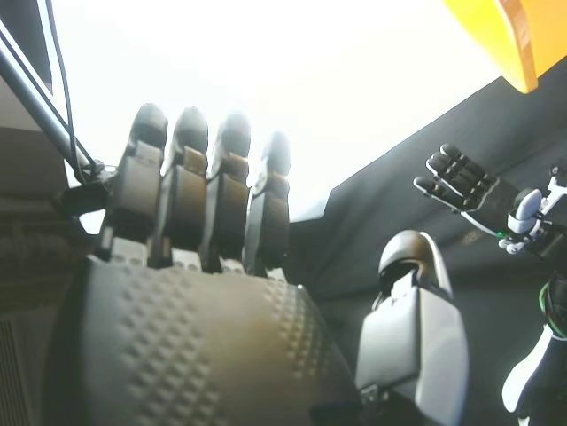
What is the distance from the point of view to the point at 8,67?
240mm

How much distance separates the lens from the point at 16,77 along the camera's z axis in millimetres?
247

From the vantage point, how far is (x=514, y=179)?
0.647 meters

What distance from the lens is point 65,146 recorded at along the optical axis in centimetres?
28.5

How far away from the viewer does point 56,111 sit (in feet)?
0.902

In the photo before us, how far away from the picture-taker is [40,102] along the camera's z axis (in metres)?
0.265
